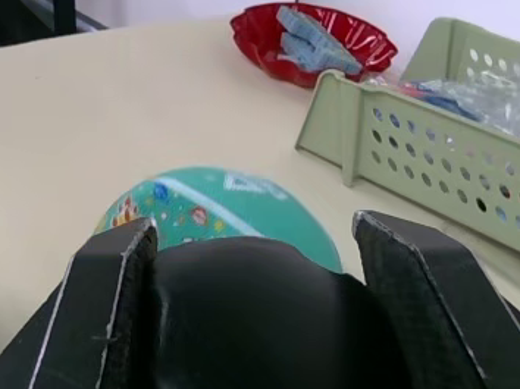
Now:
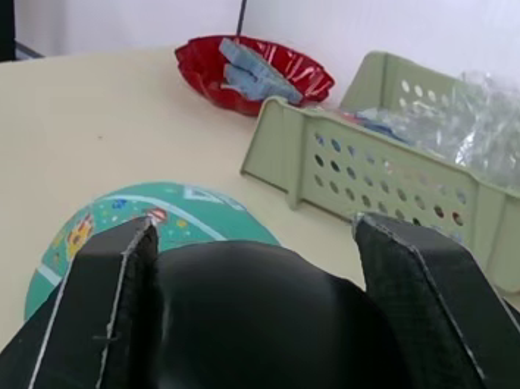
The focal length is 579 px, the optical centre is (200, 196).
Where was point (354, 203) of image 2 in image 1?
[413, 181]
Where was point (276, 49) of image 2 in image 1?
[336, 16]
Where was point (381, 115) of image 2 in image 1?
[446, 86]
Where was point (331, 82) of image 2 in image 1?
[393, 51]
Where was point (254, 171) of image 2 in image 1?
[309, 146]
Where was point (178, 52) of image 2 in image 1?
[234, 21]
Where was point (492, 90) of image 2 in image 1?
out of view
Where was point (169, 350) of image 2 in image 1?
on the gripper
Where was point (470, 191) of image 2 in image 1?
out of view
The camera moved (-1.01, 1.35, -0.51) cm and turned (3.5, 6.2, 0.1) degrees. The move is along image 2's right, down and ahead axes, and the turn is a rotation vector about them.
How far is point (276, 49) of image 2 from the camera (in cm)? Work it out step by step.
Match in image 1: (336, 16)
Lens distortion: small
Corrected for the turn = (336, 16) rotated by (-3.5, -6.2, -0.1) degrees = (269, 57)
Shift in y = 57 − 49 = 8 px, too small to triangulate
Depth ≈ 92.4 cm
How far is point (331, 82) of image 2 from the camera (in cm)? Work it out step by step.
Match in image 1: (393, 51)
Lens distortion: small
Corrected for the turn = (393, 51) rotated by (-3.5, -6.2, -0.1) degrees = (323, 91)
Shift in y = 91 − 82 = 9 px, too small to triangulate
Depth ≈ 83.6 cm
